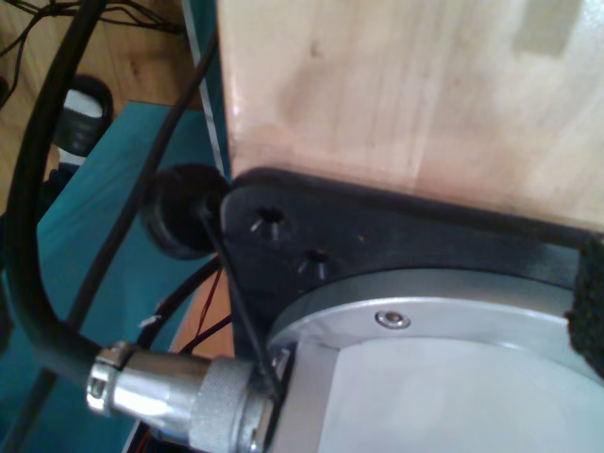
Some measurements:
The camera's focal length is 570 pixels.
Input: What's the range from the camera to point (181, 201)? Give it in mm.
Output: 144 millimetres
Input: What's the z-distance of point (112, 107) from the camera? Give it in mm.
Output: 1299 millimetres
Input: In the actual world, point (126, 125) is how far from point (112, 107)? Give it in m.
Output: 0.085 metres
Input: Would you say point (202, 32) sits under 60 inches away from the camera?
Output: yes
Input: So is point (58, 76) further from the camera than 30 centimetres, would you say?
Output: no
